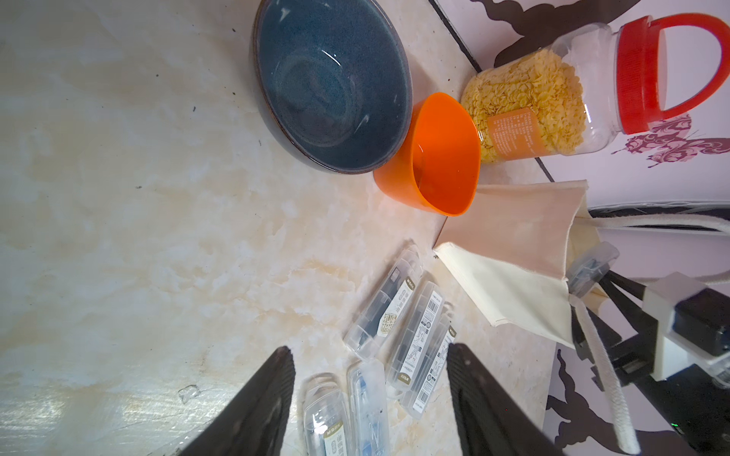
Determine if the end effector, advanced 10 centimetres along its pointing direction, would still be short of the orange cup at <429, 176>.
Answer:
yes
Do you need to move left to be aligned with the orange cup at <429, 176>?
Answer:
no
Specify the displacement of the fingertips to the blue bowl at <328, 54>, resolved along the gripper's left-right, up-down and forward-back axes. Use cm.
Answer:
left: 3.7 centimetres / up: 10.9 centimetres / forward: 21.6 centimetres
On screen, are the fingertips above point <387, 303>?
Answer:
no
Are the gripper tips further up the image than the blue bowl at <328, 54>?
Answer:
no
